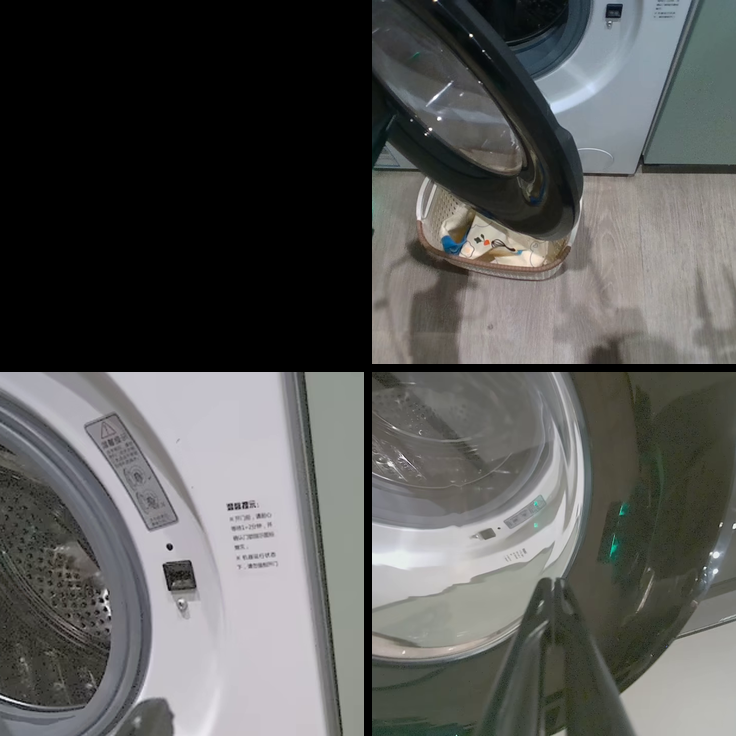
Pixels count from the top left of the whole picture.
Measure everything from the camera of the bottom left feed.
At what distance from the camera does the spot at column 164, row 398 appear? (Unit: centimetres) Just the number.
38.2
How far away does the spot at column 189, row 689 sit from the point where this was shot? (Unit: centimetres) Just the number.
46.9
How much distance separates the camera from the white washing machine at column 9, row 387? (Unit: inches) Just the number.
17.0
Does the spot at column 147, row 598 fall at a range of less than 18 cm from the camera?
No
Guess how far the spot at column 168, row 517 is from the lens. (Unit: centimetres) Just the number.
42.6
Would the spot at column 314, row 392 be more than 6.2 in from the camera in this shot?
Yes
